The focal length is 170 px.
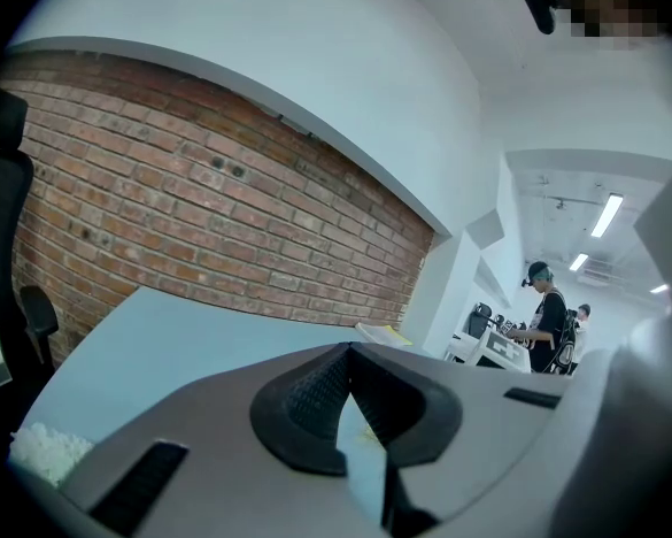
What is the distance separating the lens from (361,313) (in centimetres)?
85.1

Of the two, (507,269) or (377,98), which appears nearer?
(377,98)

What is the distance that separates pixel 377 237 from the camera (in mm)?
786

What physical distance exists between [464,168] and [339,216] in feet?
2.945

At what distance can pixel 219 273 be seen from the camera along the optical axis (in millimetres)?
514

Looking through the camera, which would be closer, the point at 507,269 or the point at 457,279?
the point at 457,279

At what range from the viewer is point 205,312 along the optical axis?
47.0 centimetres

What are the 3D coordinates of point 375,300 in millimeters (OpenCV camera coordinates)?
(200, 165, 877)

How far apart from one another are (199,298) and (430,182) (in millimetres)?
1040

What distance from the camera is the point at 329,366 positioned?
8.7 cm

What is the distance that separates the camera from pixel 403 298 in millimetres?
996

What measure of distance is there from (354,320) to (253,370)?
80.5 centimetres

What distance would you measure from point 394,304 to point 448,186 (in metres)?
0.722

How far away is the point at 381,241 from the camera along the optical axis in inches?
31.72

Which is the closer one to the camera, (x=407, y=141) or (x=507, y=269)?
(x=407, y=141)

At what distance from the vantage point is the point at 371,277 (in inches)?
32.60

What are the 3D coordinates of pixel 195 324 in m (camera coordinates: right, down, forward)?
(-0.379, 0.155, 0.394)

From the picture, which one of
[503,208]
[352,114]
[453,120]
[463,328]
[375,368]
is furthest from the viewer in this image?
[463,328]

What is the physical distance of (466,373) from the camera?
61 millimetres

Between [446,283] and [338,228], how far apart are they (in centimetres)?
69.3

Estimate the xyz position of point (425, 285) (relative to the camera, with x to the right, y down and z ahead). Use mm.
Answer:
(540, 106, 974)

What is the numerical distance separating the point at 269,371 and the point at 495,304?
155.61 inches

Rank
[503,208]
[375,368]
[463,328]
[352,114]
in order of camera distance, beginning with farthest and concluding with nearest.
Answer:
[463,328]
[503,208]
[352,114]
[375,368]
